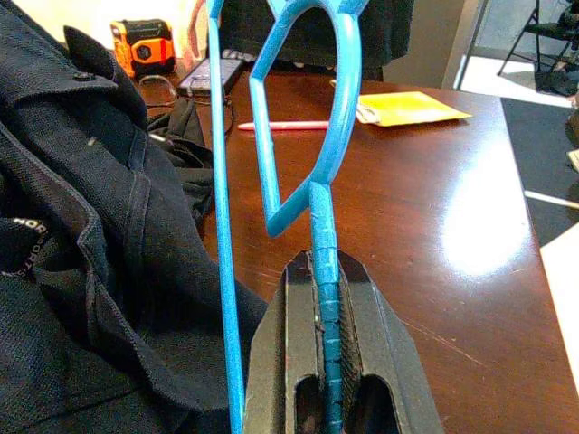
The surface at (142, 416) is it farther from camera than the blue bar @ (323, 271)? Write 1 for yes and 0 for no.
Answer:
1
